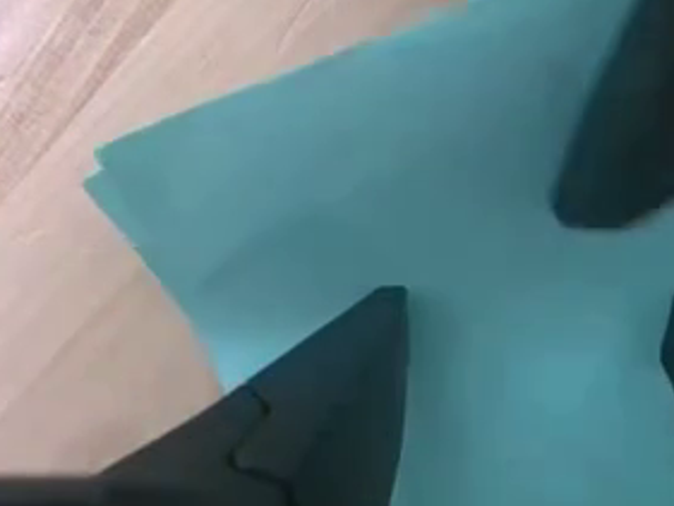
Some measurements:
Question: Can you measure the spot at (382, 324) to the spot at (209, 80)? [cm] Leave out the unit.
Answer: 3.9

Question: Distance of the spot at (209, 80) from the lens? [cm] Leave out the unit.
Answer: 10.4

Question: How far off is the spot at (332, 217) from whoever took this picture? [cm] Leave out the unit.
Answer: 10.0

